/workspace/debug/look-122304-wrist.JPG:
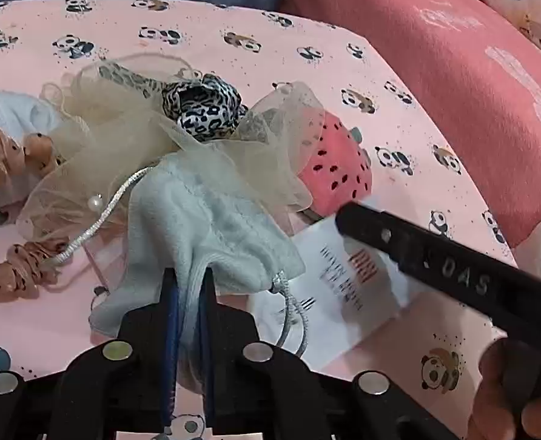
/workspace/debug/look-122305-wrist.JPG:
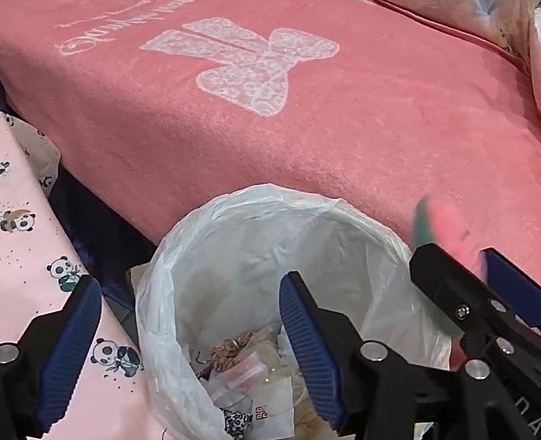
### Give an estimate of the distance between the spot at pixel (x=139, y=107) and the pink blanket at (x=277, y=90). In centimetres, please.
16.4

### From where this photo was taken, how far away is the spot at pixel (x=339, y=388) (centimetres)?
7.8

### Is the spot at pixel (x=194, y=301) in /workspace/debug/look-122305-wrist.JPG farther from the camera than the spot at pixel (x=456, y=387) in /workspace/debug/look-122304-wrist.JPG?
yes

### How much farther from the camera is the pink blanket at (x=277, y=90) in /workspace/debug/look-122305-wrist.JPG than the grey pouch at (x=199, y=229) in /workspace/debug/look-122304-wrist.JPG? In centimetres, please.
29.6

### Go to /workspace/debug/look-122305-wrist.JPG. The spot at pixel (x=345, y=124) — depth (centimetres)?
41.3

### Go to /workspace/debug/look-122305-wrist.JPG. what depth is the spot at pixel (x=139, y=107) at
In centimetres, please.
39.5

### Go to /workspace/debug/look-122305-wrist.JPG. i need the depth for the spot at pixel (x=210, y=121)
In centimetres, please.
37.7

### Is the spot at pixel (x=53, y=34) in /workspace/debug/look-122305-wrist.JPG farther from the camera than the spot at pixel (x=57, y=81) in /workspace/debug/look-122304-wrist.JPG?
yes

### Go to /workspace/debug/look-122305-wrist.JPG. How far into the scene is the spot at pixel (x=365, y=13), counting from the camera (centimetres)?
70.7

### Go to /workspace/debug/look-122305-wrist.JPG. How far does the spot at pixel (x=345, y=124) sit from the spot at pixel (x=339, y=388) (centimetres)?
37.1

